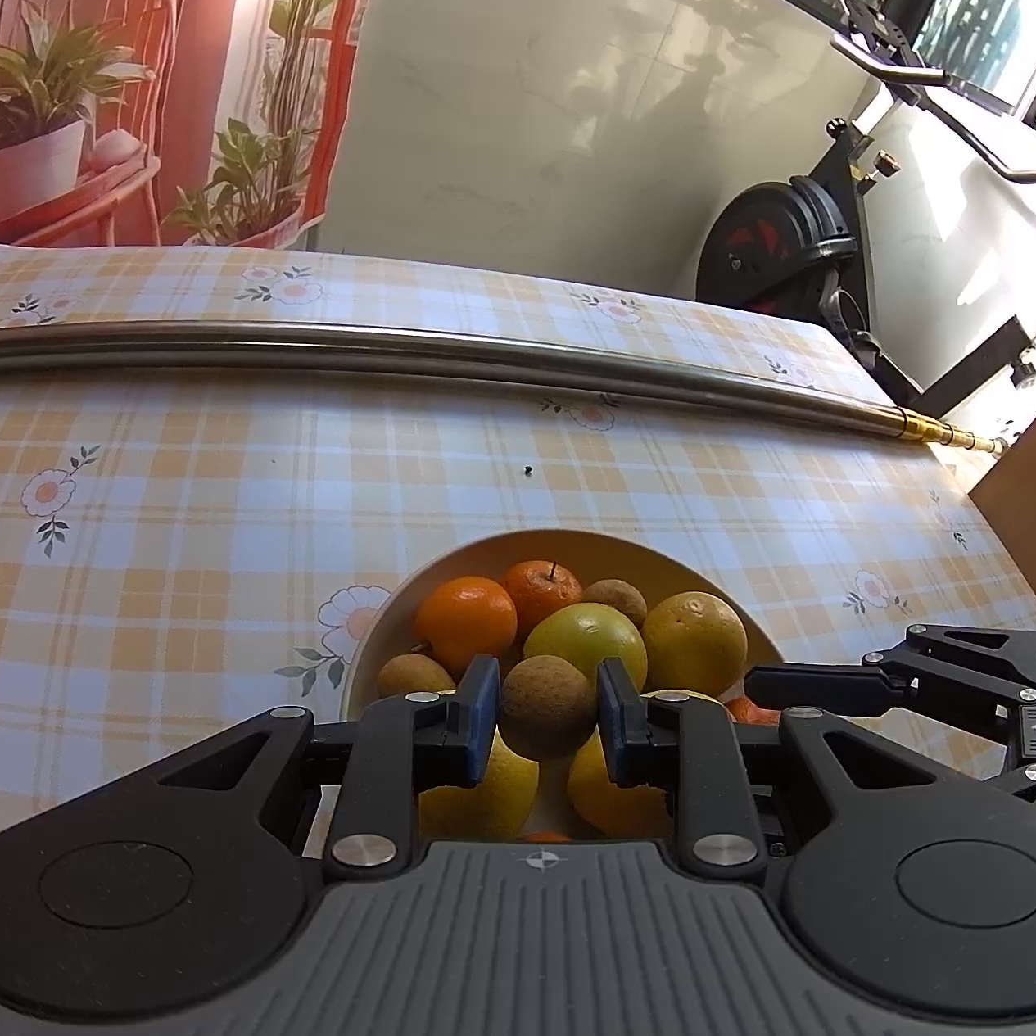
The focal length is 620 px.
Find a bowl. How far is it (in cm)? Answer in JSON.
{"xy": [594, 557], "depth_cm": 28.0}
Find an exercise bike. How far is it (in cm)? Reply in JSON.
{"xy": [784, 250], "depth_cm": 117.6}
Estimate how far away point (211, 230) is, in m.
0.789
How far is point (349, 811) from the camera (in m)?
0.067
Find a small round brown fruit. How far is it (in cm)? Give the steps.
Location: (548, 701)
Edge pixels: (547, 655), (547, 758)
Size in the image = 758 − 655 = 103 px
Real size ≈ 2.3 cm
Distance = focal length × real size / size in the image = 620 × 2.3 / 103 = 13.8 cm
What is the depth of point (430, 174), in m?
1.222
